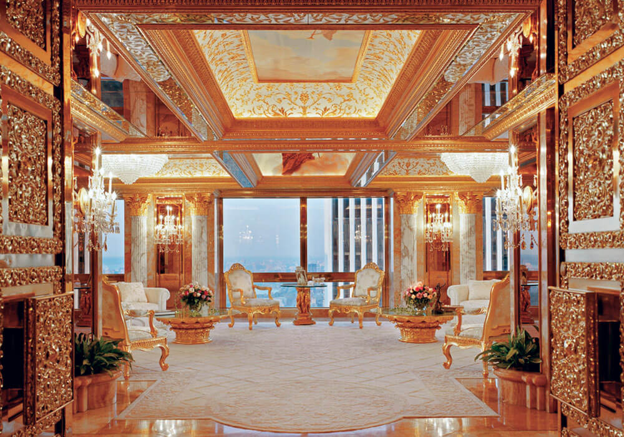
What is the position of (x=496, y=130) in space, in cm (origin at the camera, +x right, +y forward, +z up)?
(208, 618, 99)

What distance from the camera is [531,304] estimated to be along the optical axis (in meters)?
5.45

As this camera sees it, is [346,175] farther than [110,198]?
Yes

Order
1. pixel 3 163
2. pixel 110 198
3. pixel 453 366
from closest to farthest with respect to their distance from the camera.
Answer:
1. pixel 3 163
2. pixel 110 198
3. pixel 453 366

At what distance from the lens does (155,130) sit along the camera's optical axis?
23.8 ft

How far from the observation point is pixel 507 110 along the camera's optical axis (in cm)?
544

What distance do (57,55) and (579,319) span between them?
2953mm

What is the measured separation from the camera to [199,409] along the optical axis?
5.27m

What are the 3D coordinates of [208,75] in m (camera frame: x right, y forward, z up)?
(-1.06, 5.56, 1.45)

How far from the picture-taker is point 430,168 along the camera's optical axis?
40.2ft

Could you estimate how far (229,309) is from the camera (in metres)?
11.4

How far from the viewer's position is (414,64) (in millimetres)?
5191

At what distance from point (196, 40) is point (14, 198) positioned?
2813 mm

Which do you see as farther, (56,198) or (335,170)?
(335,170)

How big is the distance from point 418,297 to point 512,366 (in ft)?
12.3

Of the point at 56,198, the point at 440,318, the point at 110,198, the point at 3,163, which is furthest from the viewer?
the point at 440,318

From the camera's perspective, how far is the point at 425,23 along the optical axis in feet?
11.4

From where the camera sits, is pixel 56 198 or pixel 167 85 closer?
pixel 56 198

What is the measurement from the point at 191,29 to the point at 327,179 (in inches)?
380

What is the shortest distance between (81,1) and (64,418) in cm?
233

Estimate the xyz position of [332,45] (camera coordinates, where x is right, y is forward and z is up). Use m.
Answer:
(0.21, 5.47, 1.73)

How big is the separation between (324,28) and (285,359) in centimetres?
541

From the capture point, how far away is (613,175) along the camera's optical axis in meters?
2.41
